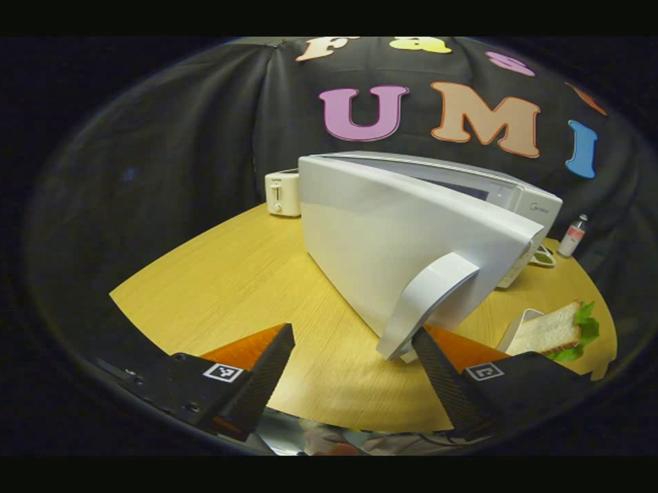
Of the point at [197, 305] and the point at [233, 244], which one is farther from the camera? the point at [233, 244]
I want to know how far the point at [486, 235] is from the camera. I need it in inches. 3.8 inches
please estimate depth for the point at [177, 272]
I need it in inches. 15.5 inches
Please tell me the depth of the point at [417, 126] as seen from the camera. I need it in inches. 20.5 inches
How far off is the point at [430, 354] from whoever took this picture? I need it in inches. 4.0 inches
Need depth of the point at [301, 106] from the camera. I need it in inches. 25.3 inches
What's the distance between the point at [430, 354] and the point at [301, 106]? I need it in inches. 34.0 inches
